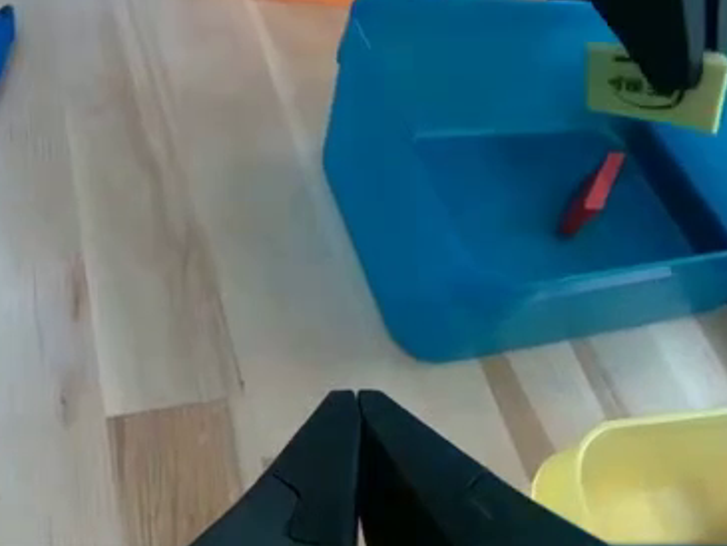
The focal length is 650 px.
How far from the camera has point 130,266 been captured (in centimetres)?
21.7

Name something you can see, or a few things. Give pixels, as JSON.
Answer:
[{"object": "yellow-green eraser", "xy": [698, 100]}]

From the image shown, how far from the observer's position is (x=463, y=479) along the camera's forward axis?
0.07 metres

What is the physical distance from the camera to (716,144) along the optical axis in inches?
12.28

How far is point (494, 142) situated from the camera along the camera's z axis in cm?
31.8

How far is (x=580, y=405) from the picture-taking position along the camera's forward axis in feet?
0.82

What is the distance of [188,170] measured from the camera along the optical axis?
249 millimetres

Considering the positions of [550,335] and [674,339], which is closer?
[550,335]

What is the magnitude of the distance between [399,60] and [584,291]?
0.390ft

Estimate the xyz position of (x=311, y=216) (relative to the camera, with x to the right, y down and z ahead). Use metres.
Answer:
(-0.021, -0.022, 0.257)

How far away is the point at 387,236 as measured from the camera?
8.86 inches

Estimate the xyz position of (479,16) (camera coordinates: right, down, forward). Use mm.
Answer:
(44, -99, 260)

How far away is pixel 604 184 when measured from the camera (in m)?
0.29

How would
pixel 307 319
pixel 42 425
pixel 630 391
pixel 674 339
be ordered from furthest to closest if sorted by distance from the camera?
pixel 674 339 → pixel 630 391 → pixel 307 319 → pixel 42 425

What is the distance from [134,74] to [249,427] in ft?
0.53

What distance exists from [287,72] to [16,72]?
0.12 m

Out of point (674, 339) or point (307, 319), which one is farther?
point (674, 339)
